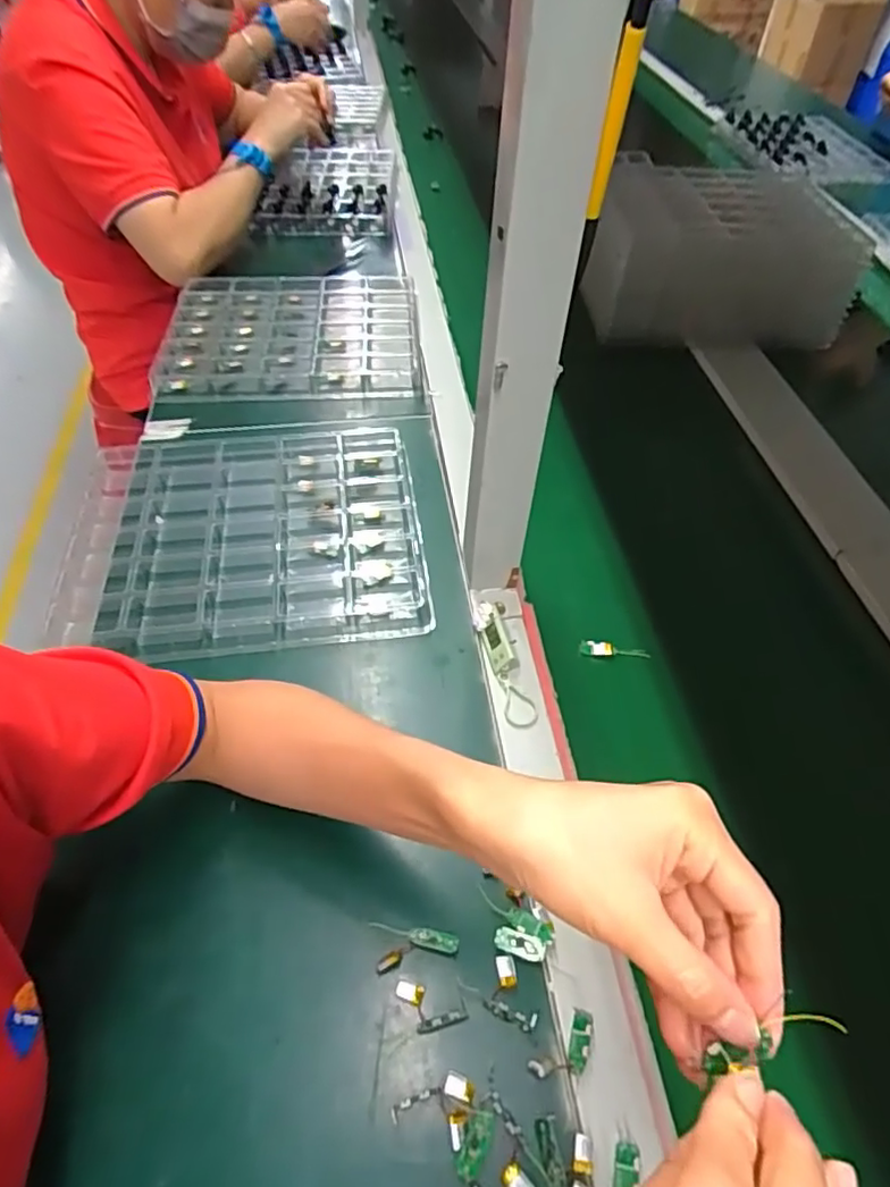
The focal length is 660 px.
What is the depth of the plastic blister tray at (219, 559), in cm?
58.8
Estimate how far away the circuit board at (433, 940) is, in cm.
38.5
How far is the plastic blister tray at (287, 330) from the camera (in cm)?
80.4
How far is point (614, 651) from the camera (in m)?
0.540
